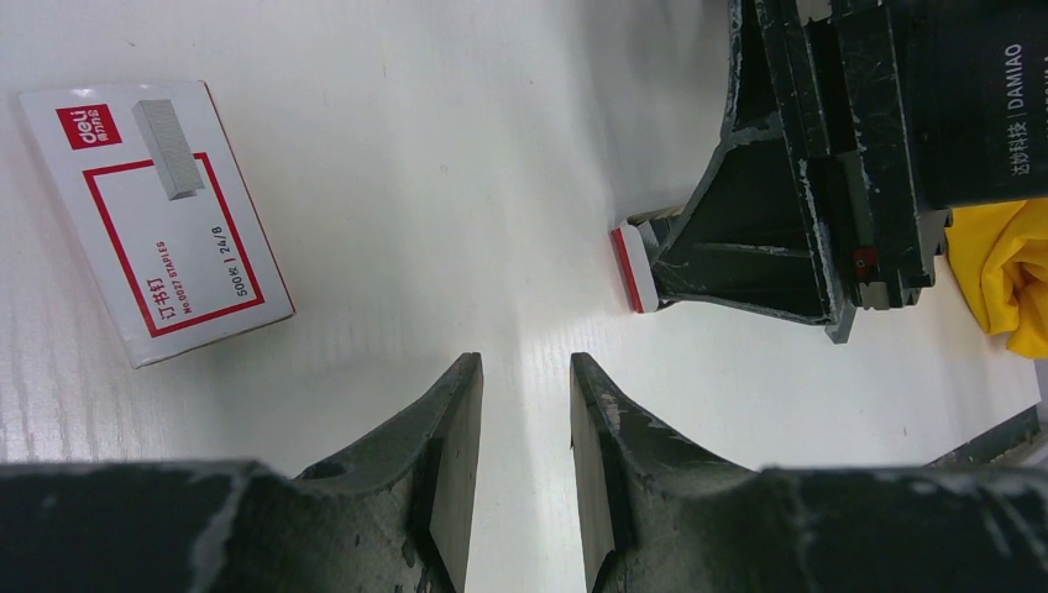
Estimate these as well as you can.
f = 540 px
Operator: how long is the thing, the small white-and-red cardboard box @ (x=155, y=216)
In m, please. No need to be exact.
Robot: approximately 0.07 metres
Operator: which is deeper the open white-and-red cardboard tray @ (x=630, y=266) or the small white-and-red cardboard box @ (x=155, y=216)
Robot: the open white-and-red cardboard tray
